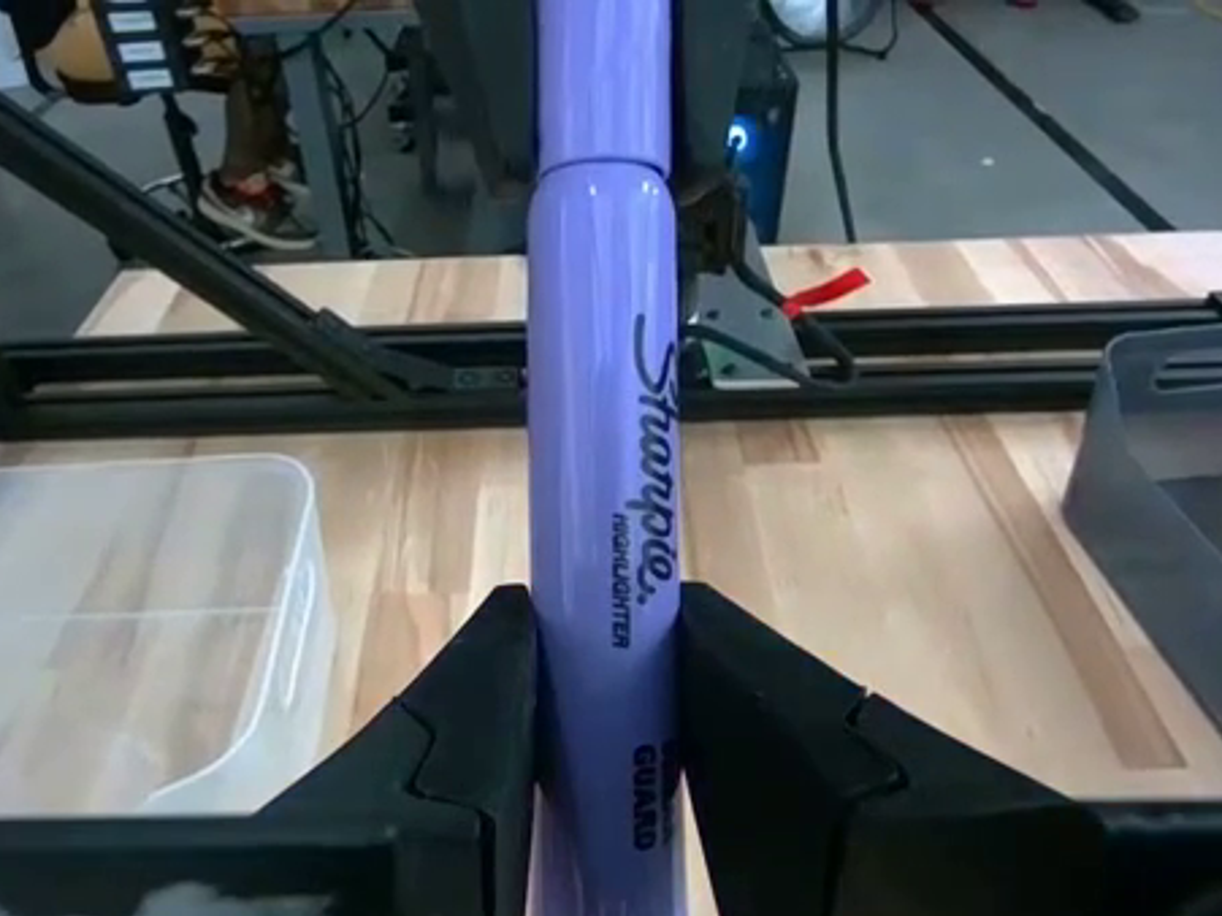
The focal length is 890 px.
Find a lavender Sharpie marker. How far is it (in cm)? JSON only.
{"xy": [602, 220], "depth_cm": 9.4}
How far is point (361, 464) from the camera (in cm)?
45.8
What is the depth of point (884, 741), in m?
0.07
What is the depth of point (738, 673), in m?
0.08
